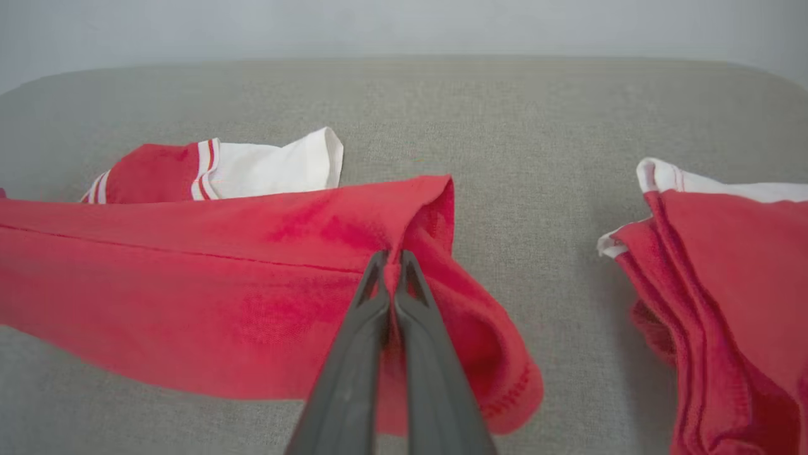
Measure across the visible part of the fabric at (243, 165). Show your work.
Real size ~ 19.1 cm
Edges: (94, 180), (342, 156)
Size in pixels = sqrt((342 - 94)**2 + (180 - 156)**2) = 249 px
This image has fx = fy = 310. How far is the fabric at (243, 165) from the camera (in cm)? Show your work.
Distance = focal length * real size / size in pixels = 310 * 19.1 / 249 = 23.8 cm
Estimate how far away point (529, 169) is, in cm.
23.1
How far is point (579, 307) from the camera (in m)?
0.183
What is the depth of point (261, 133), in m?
0.274
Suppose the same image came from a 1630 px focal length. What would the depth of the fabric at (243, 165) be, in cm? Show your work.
Distance = focal length * real size / size in pixels = 1630 * 19.1 / 249 = 125.0 cm
